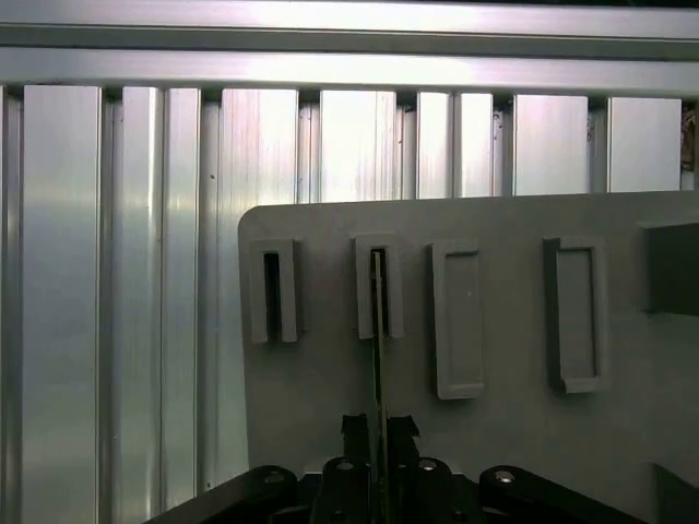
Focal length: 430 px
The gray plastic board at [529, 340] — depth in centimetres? ~16.9cm.
